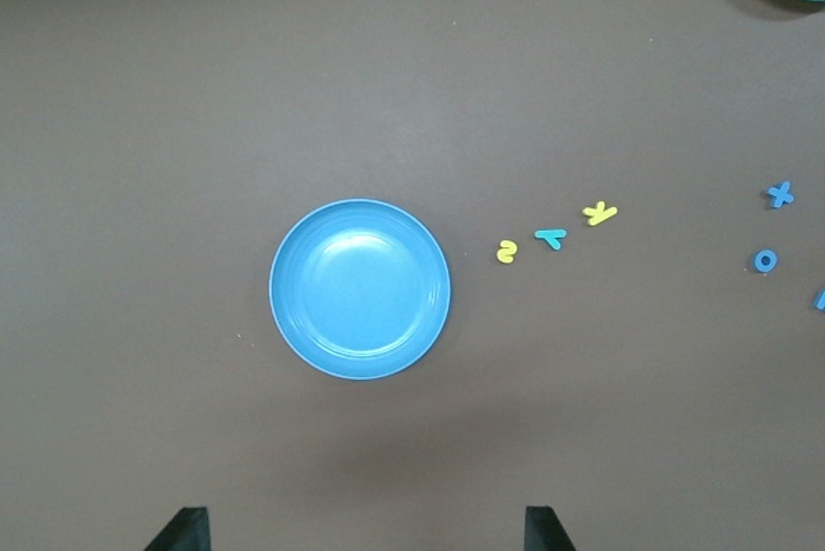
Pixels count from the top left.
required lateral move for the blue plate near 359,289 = left
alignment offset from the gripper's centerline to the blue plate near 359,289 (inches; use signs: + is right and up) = [-2, 2]
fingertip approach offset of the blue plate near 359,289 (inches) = 17
